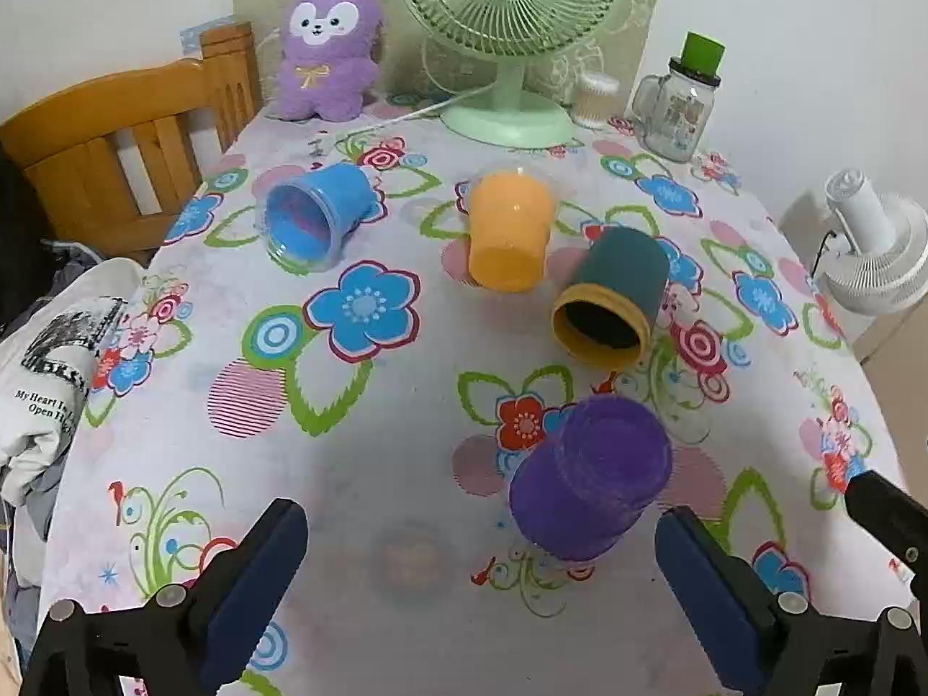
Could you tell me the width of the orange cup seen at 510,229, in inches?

2.4 inches

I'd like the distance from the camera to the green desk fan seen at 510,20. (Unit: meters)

0.319 meters

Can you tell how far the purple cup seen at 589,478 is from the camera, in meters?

0.171 meters

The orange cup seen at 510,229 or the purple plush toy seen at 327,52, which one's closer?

the orange cup

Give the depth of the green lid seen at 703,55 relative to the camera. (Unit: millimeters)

390 millimeters

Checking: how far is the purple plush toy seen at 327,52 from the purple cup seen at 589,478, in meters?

0.548 meters

